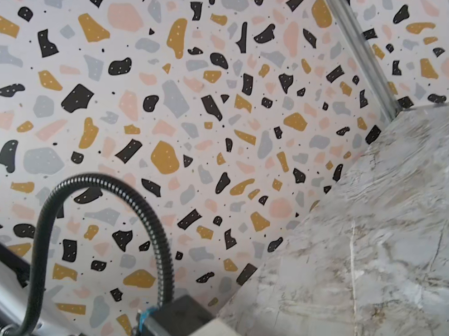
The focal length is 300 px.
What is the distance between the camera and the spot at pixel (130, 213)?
It's 688 millimeters away.
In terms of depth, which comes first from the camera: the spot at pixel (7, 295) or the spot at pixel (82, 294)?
The spot at pixel (7, 295), I think.
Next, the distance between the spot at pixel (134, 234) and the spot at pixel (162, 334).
The distance is about 566 millimeters.
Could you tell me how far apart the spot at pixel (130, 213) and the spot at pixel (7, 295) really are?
It's about 343 millimeters.
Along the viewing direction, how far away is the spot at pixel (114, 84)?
About 680 millimeters from the camera.
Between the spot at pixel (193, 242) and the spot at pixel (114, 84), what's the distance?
Best guess: 347 millimeters.
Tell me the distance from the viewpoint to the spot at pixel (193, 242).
715 millimeters.
